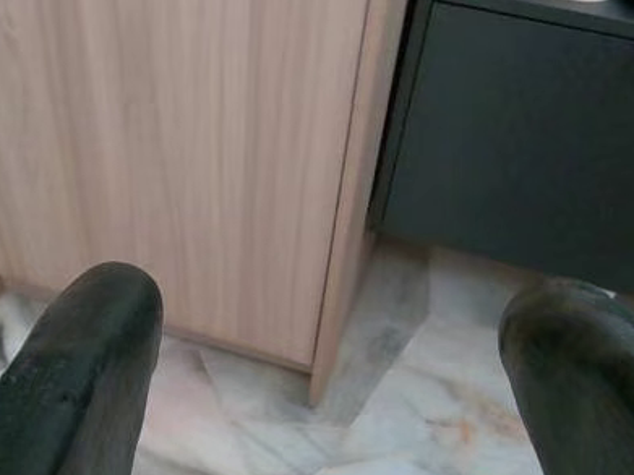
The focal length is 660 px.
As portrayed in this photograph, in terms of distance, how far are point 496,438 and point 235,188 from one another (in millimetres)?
531

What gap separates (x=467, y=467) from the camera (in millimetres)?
897

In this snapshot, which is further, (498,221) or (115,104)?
(498,221)

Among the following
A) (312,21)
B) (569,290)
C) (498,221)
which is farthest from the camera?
(498,221)

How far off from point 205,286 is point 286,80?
32.1 cm

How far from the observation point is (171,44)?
65.8 centimetres

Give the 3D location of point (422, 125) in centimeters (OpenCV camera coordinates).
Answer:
(12.7, -13.6, 82.0)

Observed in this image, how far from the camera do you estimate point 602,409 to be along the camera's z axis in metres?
0.076

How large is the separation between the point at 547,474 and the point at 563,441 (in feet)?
0.037

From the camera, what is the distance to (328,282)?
795mm

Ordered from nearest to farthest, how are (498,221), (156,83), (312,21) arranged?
(312,21) → (156,83) → (498,221)

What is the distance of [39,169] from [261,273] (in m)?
0.307

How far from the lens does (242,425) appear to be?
90.9cm

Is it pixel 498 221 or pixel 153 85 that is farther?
pixel 498 221

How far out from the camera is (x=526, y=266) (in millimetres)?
900

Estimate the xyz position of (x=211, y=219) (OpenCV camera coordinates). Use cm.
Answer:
(-12.8, -2.1, 78.4)

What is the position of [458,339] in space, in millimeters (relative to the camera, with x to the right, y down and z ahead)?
(233, 171, 1094)

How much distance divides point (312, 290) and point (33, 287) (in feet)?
1.491

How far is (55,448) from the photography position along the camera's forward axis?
59 mm

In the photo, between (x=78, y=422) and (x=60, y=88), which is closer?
(x=78, y=422)

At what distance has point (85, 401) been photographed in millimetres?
65

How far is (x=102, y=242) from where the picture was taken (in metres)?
0.859

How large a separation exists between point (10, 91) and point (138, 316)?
75.6cm
